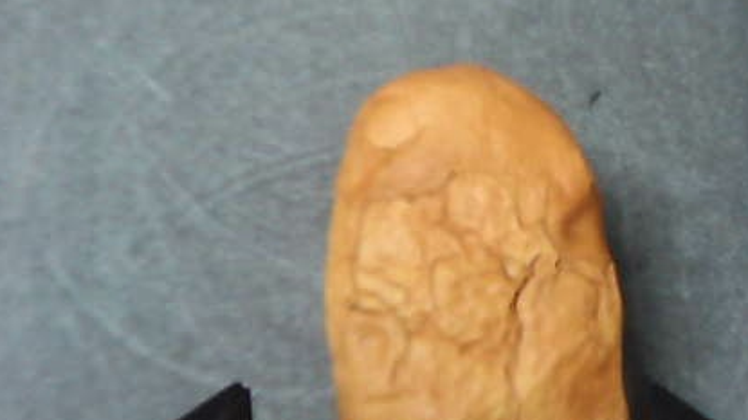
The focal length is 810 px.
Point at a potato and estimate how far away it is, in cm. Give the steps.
Pixel: (482, 345)
Edges: (332, 362), (622, 321)
Apparent size = sqrt((622 - 332)^2 + (362 - 321)^2) = 293 px
Actual size: about 4.6 cm
Depth = focal length * actual size / apparent size = 810 * 4.6 / 293 = 12.7 cm
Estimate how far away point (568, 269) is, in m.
0.13
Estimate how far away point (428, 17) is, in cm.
18.9
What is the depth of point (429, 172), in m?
0.13
